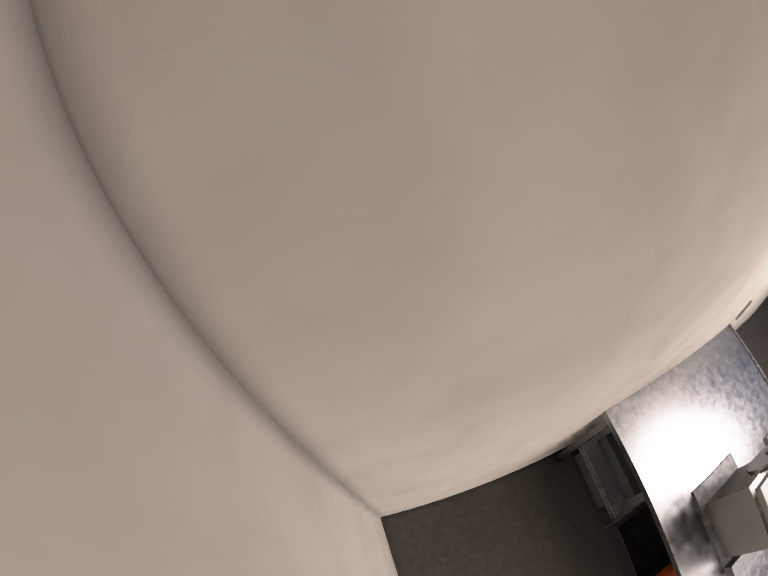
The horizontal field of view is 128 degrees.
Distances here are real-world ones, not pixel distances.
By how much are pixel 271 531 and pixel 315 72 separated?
1.321 feet

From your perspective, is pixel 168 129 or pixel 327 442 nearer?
pixel 168 129

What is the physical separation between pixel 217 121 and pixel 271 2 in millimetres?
73

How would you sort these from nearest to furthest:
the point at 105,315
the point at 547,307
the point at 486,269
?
the point at 105,315 < the point at 486,269 < the point at 547,307

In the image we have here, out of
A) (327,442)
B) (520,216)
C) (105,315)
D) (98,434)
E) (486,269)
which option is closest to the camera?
(98,434)

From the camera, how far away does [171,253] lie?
21.5cm

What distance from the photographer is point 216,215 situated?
8.15 inches

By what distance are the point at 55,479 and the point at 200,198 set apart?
0.180 m

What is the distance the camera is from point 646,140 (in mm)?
250

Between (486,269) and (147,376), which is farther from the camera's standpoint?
(486,269)

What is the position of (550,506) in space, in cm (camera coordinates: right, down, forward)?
(113.9, 149.5, 183.1)

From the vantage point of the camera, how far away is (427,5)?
145mm

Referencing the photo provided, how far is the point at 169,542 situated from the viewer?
0.133 meters

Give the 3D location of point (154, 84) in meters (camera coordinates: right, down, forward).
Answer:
(-0.125, -0.111, 0.134)

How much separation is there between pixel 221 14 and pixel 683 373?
7.980ft

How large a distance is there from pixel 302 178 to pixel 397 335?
20.8cm

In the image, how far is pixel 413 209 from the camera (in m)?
0.250

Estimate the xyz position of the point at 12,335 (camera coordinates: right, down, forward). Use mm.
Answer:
(-150, 19, 79)

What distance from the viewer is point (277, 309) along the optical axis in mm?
287

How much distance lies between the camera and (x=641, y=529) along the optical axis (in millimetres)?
1294

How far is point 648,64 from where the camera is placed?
0.617 ft

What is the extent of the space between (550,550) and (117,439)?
100.33 inches

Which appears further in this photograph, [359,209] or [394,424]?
[394,424]
